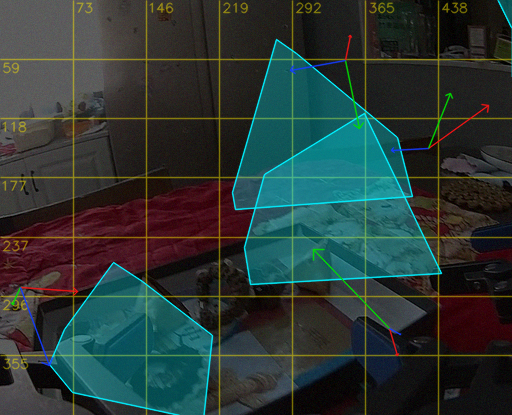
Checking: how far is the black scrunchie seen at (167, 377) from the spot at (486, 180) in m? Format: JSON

{"result_m": 0.724}

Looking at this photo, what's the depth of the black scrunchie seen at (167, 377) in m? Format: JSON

{"result_m": 0.244}

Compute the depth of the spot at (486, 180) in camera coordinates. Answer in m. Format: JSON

{"result_m": 0.662}

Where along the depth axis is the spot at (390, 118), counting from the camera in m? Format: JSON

{"result_m": 1.302}

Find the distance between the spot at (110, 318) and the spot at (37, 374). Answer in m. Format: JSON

{"result_m": 0.279}

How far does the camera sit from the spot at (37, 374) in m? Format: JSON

{"result_m": 0.080}

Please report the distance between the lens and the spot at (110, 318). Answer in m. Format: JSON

{"result_m": 0.337}

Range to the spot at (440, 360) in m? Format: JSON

{"result_m": 0.079}

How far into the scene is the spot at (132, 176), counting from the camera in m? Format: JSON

{"result_m": 1.441}

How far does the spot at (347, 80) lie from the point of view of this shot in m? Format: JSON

{"result_m": 1.473}

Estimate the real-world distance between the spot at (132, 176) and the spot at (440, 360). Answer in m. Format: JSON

{"result_m": 1.483}

